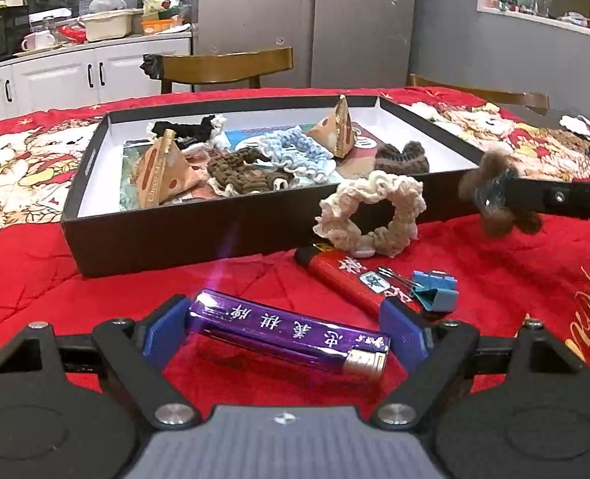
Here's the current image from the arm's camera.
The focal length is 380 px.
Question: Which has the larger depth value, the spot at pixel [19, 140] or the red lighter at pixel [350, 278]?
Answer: spot at pixel [19, 140]

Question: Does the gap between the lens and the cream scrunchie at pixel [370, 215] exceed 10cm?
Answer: Yes

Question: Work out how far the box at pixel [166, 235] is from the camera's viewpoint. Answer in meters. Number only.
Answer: 0.201

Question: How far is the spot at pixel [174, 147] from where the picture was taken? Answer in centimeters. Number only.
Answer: 25.4

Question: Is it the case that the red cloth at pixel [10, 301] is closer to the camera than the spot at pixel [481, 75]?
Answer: Yes

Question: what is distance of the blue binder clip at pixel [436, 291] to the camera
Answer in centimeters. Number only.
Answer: 18.6

